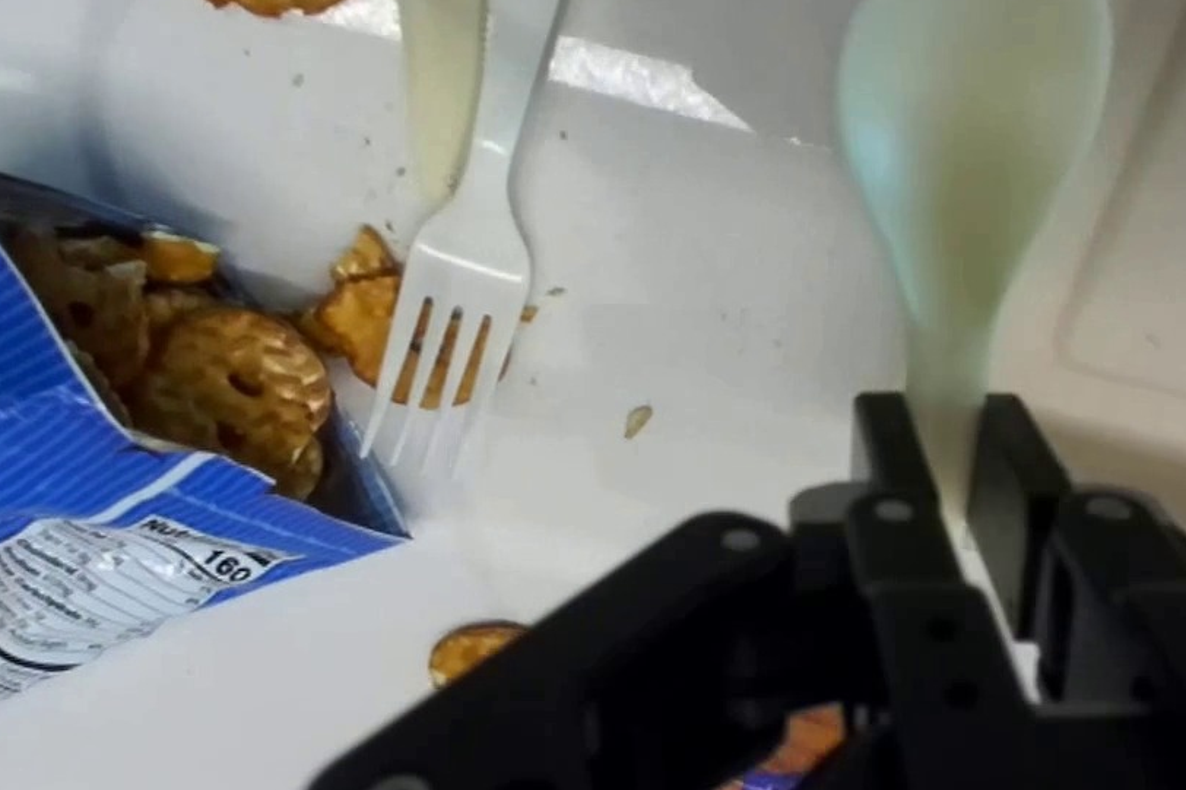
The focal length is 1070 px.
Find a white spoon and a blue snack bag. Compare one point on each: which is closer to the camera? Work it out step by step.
White spoon: at (973, 85), depth ≈ 15.4 cm
Blue snack bag: at (18, 421), depth ≈ 20.0 cm
Compare the depths: 15.4 < 20.0
Answer: white spoon
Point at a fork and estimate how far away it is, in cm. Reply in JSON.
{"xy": [476, 231], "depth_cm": 23.2}
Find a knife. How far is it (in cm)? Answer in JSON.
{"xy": [435, 28], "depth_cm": 21.4}
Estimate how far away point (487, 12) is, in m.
0.212
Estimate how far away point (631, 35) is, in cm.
21.3
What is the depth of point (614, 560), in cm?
27.9
